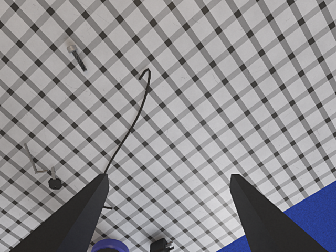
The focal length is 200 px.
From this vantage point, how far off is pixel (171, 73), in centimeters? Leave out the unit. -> 35.1
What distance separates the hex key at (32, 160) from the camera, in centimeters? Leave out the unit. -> 39.5
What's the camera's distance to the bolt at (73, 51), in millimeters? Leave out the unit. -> 325
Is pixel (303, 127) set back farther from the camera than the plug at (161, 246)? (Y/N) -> N
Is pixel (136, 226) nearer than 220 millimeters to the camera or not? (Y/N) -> N
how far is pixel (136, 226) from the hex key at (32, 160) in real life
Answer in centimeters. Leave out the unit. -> 26.0
